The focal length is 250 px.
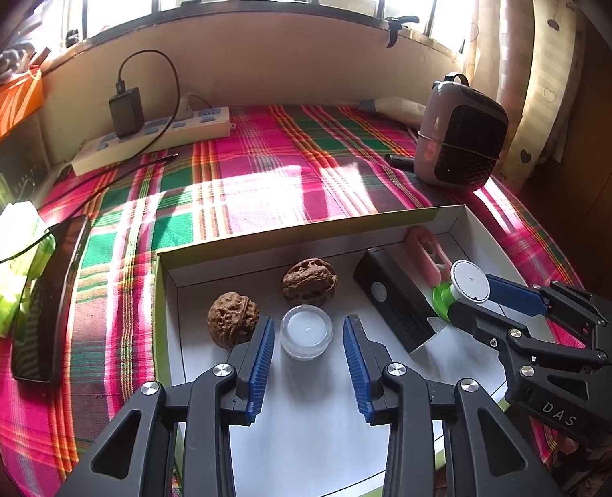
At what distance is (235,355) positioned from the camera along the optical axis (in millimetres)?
86

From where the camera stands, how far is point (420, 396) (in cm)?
6.0

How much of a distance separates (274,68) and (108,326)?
45.2cm

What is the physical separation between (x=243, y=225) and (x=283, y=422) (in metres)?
0.143

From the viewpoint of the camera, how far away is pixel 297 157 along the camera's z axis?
27.2 centimetres

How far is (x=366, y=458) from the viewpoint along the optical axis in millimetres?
90

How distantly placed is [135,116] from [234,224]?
0.253 m

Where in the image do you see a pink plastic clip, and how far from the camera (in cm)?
[427,254], 16.5 cm

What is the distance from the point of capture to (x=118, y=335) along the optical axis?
119mm

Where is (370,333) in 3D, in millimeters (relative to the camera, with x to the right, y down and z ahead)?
(40, 51, 140)

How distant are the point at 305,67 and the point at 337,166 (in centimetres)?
26.9

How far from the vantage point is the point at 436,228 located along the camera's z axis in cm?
19.7

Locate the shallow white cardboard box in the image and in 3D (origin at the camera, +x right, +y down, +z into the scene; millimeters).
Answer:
[449,216], at (125, -29, 189)

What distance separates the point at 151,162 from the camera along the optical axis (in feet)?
0.830

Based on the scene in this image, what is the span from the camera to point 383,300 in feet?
0.463

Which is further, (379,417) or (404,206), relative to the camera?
(404,206)

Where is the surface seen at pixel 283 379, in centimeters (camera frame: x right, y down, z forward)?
(-1.2, 6.9, 11.8)

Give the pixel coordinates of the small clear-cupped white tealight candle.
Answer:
(306, 331)

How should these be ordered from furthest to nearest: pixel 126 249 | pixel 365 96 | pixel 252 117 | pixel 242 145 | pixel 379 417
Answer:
pixel 365 96, pixel 252 117, pixel 242 145, pixel 126 249, pixel 379 417

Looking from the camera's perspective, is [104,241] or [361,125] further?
[361,125]
